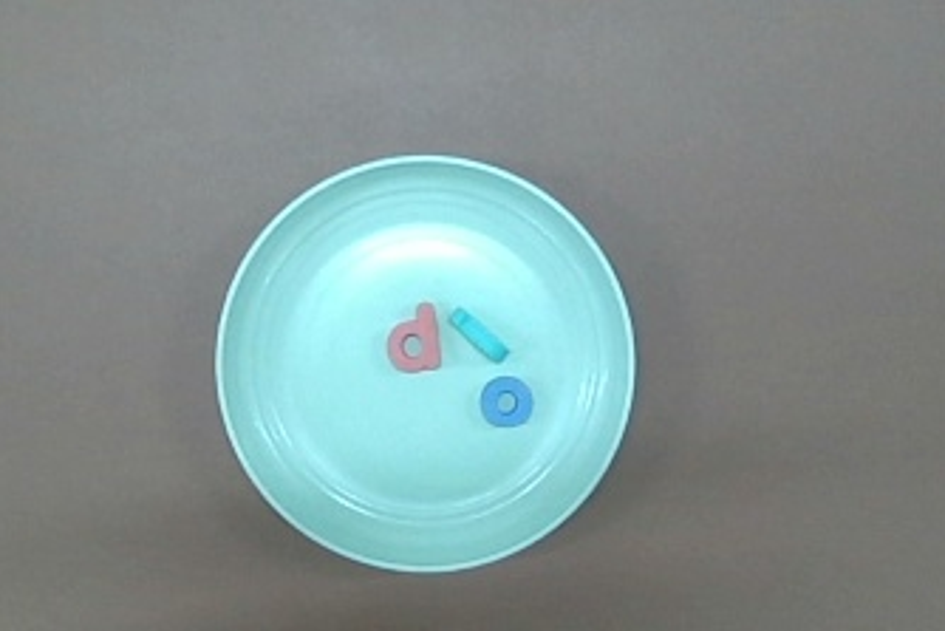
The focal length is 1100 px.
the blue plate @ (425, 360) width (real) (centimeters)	20
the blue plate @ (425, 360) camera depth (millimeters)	537
